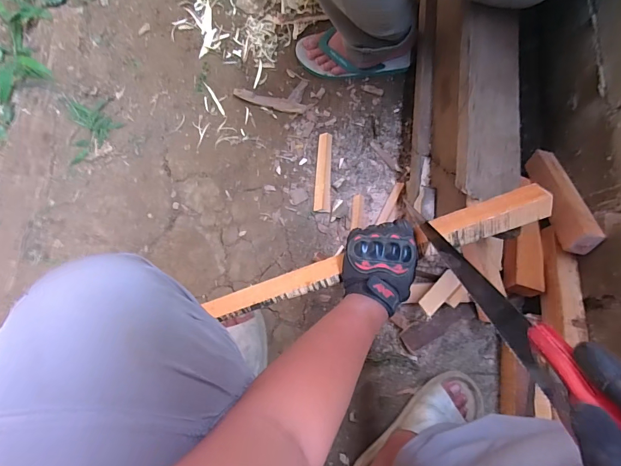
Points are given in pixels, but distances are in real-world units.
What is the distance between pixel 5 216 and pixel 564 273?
43.94 inches

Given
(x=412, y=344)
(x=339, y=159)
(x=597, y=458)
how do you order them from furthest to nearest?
(x=339, y=159), (x=412, y=344), (x=597, y=458)

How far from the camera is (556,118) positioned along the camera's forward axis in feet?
2.587

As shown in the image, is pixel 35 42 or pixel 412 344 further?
pixel 35 42

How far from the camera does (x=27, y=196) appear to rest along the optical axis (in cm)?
80.6

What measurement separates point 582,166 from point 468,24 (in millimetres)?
341

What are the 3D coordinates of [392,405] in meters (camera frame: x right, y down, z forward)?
(0.159, 0.335, 0.726)

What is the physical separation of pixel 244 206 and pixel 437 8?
60.8 centimetres

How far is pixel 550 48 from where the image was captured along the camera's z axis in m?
0.814

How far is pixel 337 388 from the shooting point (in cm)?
35.8

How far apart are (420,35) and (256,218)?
0.537m

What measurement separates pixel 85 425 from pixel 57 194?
2.445ft

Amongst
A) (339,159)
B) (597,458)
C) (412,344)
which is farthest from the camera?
(339,159)

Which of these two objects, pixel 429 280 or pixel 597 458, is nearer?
pixel 597 458

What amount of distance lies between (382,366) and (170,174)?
61.3 centimetres

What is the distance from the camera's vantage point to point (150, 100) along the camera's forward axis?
88.4 centimetres

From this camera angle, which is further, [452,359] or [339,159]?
[339,159]

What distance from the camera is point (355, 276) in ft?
1.679

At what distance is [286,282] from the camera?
56.4cm

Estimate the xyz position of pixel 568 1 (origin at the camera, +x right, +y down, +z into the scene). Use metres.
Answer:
(0.531, -0.475, 0.770)

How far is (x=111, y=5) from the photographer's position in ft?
3.026

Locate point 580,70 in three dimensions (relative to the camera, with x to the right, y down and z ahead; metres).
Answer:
(0.530, -0.320, 0.734)

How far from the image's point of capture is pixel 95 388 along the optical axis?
0.255 m
